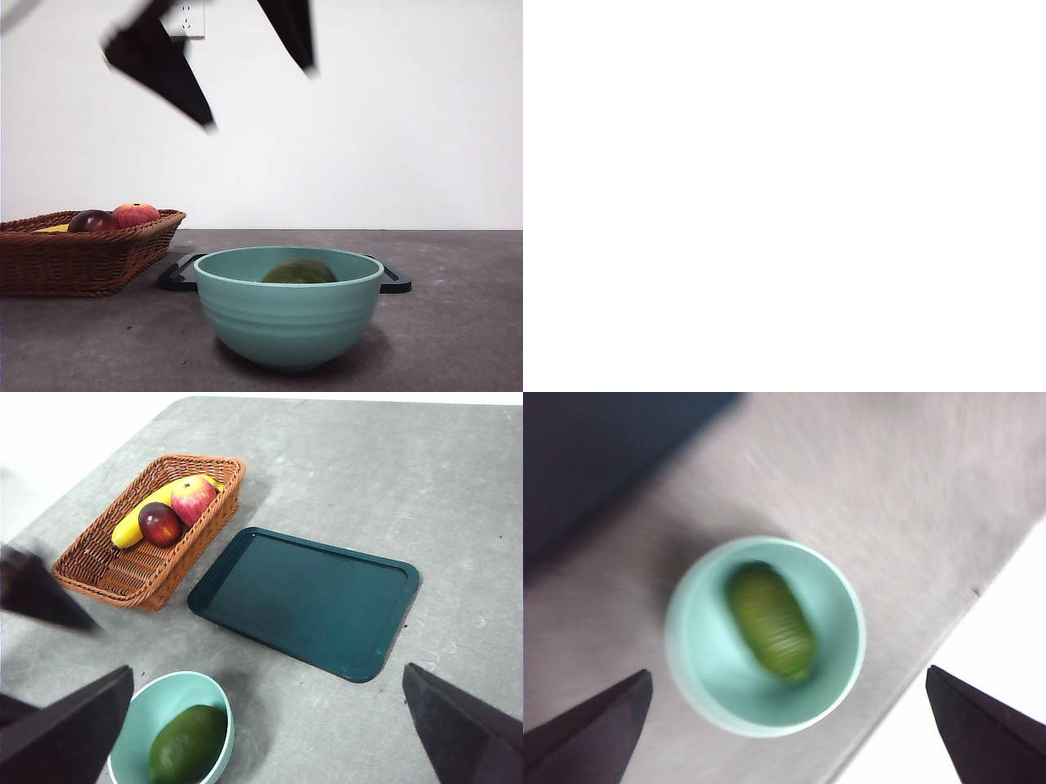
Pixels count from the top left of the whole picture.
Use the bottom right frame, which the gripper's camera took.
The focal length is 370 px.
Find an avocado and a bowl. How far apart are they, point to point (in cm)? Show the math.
Avocado: pixel (771, 622), depth: about 23.9 cm
Bowl: pixel (846, 629), depth: about 25.6 cm
Offset in the image plane: about 5.1 cm
Depth offset = 25.6 - 23.9 = 1.7 cm
Straight-line distance = sqrt(offset in the image plane^2 + depth offset^2) = sqrt(5.1^2 + 1.7^2) = 5.4 cm
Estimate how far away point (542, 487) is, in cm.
24.6
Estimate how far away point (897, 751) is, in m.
0.299
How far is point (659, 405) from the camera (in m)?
0.268
